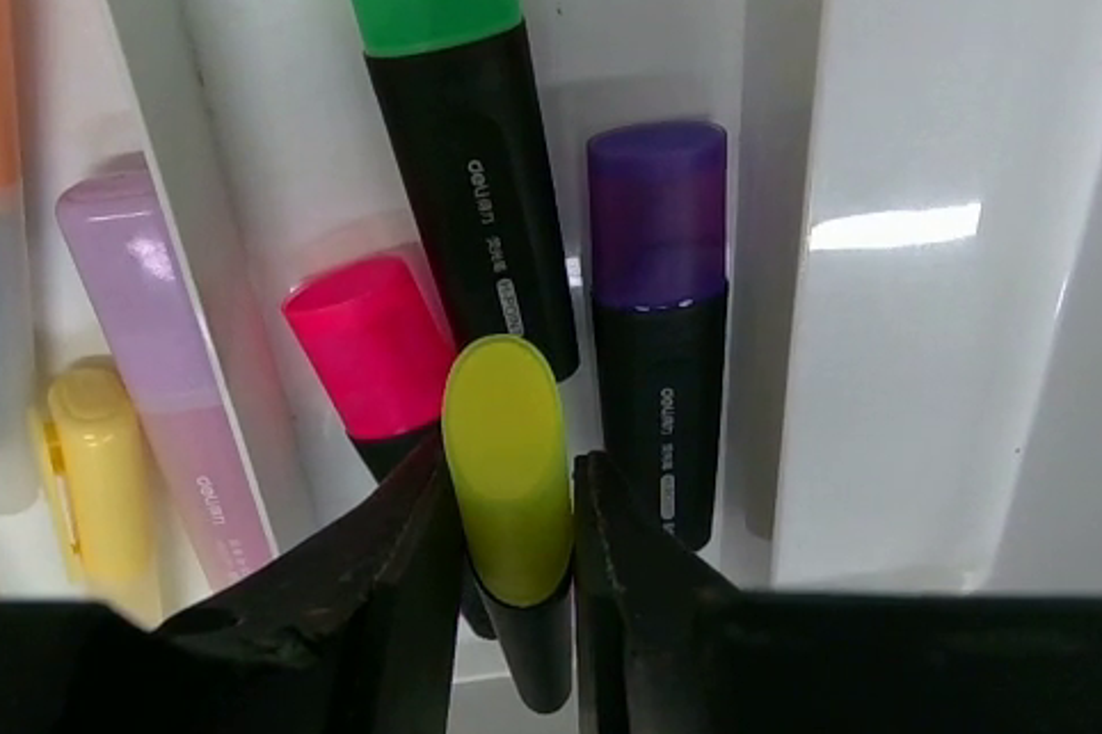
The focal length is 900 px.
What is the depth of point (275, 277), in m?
0.179
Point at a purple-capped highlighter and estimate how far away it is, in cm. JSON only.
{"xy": [659, 174], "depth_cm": 16.0}
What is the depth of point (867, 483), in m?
0.232
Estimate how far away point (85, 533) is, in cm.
18.4
